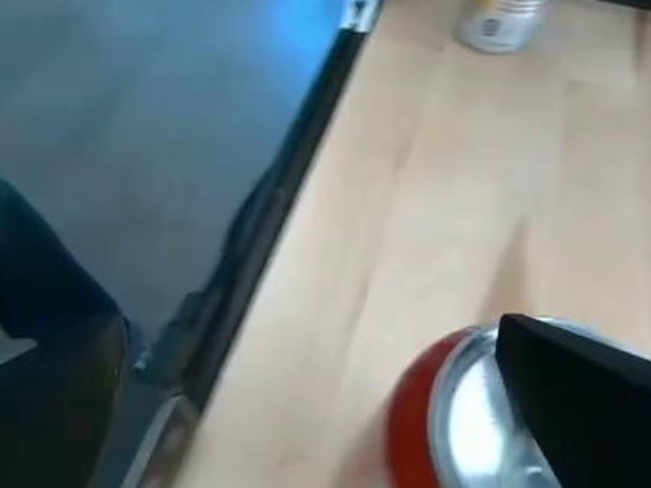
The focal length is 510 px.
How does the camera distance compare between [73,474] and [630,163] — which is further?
[630,163]

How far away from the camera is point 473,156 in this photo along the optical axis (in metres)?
0.317

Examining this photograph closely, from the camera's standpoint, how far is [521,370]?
0.338 ft

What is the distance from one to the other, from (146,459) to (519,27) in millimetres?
351

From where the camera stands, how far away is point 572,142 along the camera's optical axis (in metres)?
0.331

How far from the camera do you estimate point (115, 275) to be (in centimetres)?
103.3

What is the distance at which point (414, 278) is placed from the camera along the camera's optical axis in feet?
0.874

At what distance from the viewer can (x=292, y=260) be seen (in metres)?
0.265

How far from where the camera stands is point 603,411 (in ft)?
0.270

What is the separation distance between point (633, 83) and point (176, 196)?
0.963 meters

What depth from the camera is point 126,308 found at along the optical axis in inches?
39.25

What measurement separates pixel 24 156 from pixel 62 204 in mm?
201

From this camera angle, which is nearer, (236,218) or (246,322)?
(246,322)

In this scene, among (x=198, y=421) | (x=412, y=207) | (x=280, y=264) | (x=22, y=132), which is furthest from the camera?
(x=22, y=132)

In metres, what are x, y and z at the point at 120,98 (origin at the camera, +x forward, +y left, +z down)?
(1.310, 0.554, -0.393)

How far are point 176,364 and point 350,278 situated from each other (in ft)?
0.345

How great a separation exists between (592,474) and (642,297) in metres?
0.223

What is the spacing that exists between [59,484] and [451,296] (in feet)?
0.705

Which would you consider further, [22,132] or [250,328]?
[22,132]

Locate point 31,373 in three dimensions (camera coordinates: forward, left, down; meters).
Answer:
(0.071, 0.044, 0.019)

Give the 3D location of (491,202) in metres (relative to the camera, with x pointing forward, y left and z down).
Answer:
(0.298, -0.094, -0.024)

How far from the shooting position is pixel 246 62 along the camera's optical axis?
1.415 metres

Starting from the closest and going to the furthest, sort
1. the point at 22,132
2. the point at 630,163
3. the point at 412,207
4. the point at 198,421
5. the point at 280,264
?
the point at 198,421 → the point at 280,264 → the point at 412,207 → the point at 630,163 → the point at 22,132
